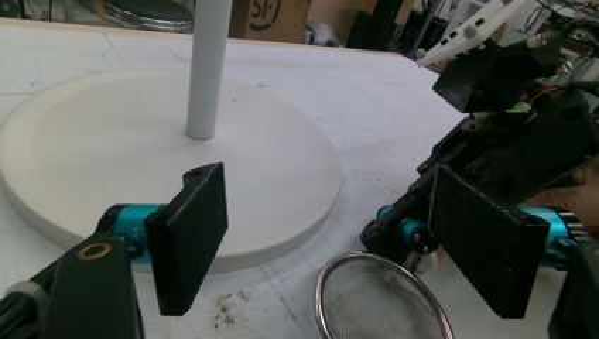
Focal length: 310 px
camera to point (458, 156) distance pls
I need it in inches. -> 7.2 inches.
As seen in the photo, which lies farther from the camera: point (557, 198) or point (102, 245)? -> Point (557, 198).
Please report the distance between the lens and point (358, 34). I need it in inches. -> 112.3 inches.
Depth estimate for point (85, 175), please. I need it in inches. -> 6.2 inches.
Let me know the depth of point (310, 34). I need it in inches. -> 95.0 inches.
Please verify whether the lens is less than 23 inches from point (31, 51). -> Yes.
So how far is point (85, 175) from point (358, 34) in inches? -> 119.9 inches.
